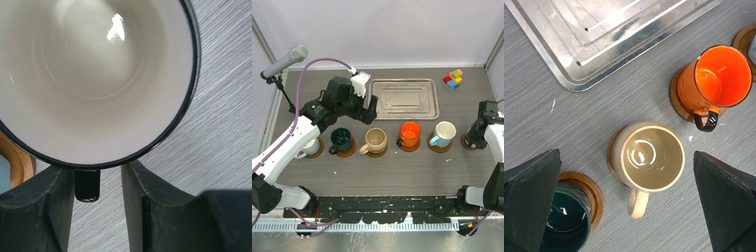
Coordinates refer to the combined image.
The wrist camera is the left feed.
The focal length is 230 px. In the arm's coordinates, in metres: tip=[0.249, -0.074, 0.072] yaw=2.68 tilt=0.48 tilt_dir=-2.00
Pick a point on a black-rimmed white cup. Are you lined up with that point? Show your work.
Black-rimmed white cup: pixel (85, 68)
Going straight down, the gripper lands at: (98, 156)
Gap right in the image: about -0.011 m
Gap up in the image: about 0.051 m
Image right, in the arm's axes = (cos(yaw), sin(yaw)) = (cos(2.68), sin(2.68)) = (-0.895, 0.445)
Image up, in the arm's axes = (-sin(yaw), cos(yaw)) = (-0.445, -0.895)
Move = gap right * image right + gap up * image up = -0.011 * (-0.895, 0.445) + 0.051 * (-0.445, -0.895) = (-0.013, -0.051) m
New position = tip + move = (0.249, -0.074) + (-0.013, -0.051) = (0.236, -0.125) m
Distance to move = sqrt((-0.013)^2 + (-0.051)^2) = 0.053 m
Lined up (within 0.02 m)? 0.053 >= 0.02, so no
